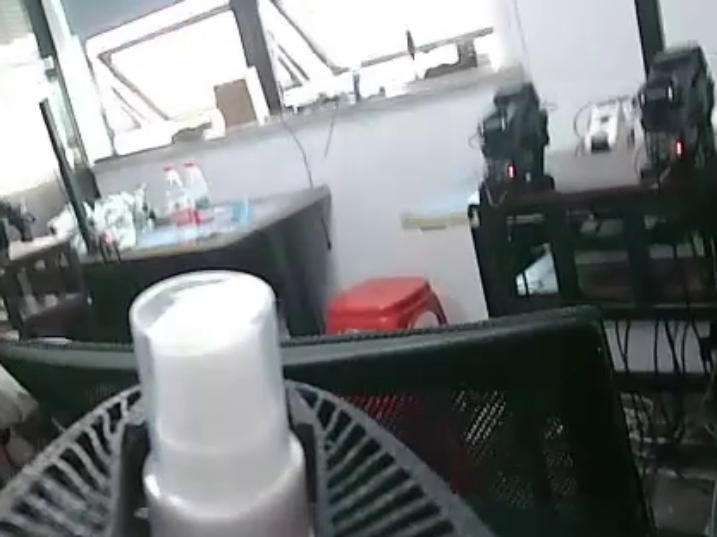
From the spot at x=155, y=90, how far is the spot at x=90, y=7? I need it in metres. 0.39
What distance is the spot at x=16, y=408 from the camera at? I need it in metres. 1.78
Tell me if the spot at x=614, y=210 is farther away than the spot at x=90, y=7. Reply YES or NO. NO
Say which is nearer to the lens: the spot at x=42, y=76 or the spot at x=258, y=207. spot at x=258, y=207
